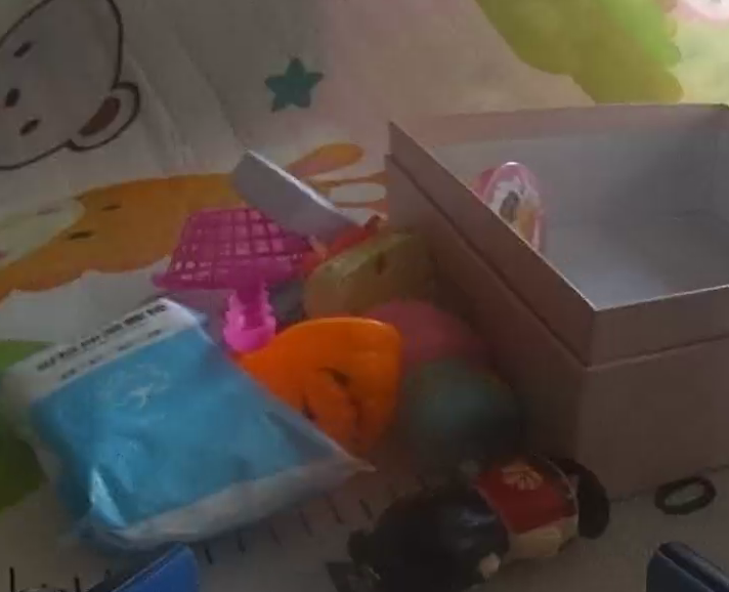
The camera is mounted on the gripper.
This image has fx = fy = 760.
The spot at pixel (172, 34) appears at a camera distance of 60 centimeters.
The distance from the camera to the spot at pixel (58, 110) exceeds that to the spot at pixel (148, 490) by 43 centimeters.
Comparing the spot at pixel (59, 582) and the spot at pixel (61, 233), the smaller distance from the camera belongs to the spot at pixel (59, 582).
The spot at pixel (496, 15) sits 55 centimeters from the camera.
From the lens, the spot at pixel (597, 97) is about 52 centimeters away.
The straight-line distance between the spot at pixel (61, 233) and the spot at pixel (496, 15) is 35 centimeters.
